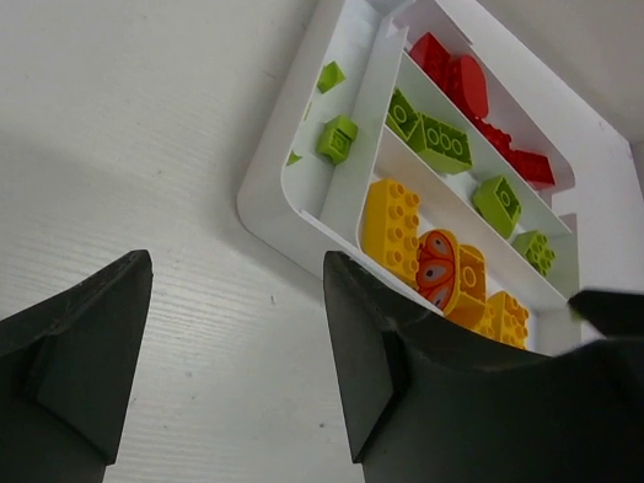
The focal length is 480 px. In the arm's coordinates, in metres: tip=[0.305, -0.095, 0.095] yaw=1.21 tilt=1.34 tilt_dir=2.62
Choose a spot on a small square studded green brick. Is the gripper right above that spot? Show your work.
Small square studded green brick: at (402, 118)
Going straight down, the gripper lands at: (134, 309)
Offset right in the image: about 0.176 m
Offset up in the image: about 0.153 m
Image right, in the arm's axes = (cos(yaw), sin(yaw)) = (cos(1.21), sin(1.21)) = (0.353, 0.936)
Image up, in the arm's axes = (-sin(yaw), cos(yaw)) = (-0.936, 0.353)
Move = offset right * image right + offset up * image up = 0.176 * (0.353, 0.936) + 0.153 * (-0.936, 0.353) = (-0.081, 0.219) m
New position = tip + move = (0.305, -0.095) + (-0.081, 0.219) = (0.224, 0.124) m
Distance to move = sqrt((-0.081)^2 + 0.219^2) = 0.233 m
Lined up (within 0.02 m)? 0.233 >= 0.02, so no
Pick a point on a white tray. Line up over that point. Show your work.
White tray: at (350, 28)
Going straight down, the gripper lands at: (134, 309)
Offset right in the image: about 0.152 m
Offset up in the image: about 0.239 m
Image right, in the arm's axes = (cos(yaw), sin(yaw)) = (cos(1.21), sin(1.21)) = (0.353, 0.936)
Image up, in the arm's axes = (-sin(yaw), cos(yaw)) = (-0.936, 0.353)
Move = offset right * image right + offset up * image up = 0.152 * (0.353, 0.936) + 0.239 * (-0.936, 0.353) = (-0.170, 0.227) m
New position = tip + move = (0.305, -0.095) + (-0.170, 0.227) = (0.135, 0.132) m
Distance to move = sqrt((-0.170)^2 + 0.227^2) = 0.284 m
Lined up to begin with (within 0.02 m)? 0.284 >= 0.02, so no
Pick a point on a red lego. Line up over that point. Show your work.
Red lego: at (465, 81)
Going straight down, the gripper lands at: (134, 309)
Offset right in the image: about 0.249 m
Offset up in the image: about 0.209 m
Image right, in the arm's axes = (cos(yaw), sin(yaw)) = (cos(1.21), sin(1.21)) = (0.353, 0.936)
Image up, in the arm's axes = (-sin(yaw), cos(yaw)) = (-0.936, 0.353)
Move = offset right * image right + offset up * image up = 0.249 * (0.353, 0.936) + 0.209 * (-0.936, 0.353) = (-0.108, 0.307) m
New position = tip + move = (0.305, -0.095) + (-0.108, 0.307) = (0.197, 0.212) m
Distance to move = sqrt((-0.108)^2 + 0.307^2) = 0.325 m
Lined up to begin with (within 0.02 m)? 0.325 >= 0.02, so no
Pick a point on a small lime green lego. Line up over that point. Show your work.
Small lime green lego: at (495, 200)
Going straight down, the gripper lands at: (134, 309)
Offset right in the image: about 0.292 m
Offset up in the image: about 0.118 m
Image right, in the arm's axes = (cos(yaw), sin(yaw)) = (cos(1.21), sin(1.21)) = (0.353, 0.936)
Image up, in the arm's axes = (-sin(yaw), cos(yaw)) = (-0.936, 0.353)
Move = offset right * image right + offset up * image up = 0.292 * (0.353, 0.936) + 0.118 * (-0.936, 0.353) = (-0.007, 0.315) m
New position = tip + move = (0.305, -0.095) + (-0.007, 0.315) = (0.298, 0.220) m
Distance to move = sqrt((-0.007)^2 + 0.315^2) = 0.315 m
Lined up to begin with (within 0.02 m)? 0.315 >= 0.02, so no
